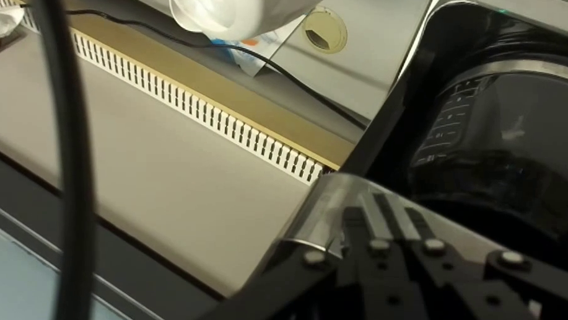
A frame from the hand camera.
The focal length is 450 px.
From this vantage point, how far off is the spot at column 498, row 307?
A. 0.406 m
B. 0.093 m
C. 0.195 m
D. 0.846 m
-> B
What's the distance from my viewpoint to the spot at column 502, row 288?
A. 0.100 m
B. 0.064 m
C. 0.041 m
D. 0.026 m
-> A
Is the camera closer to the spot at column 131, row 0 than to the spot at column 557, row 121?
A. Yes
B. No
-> B
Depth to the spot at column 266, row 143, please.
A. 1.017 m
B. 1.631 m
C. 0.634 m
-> C
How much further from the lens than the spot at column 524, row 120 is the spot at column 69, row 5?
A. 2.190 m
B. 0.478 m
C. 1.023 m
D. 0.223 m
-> B
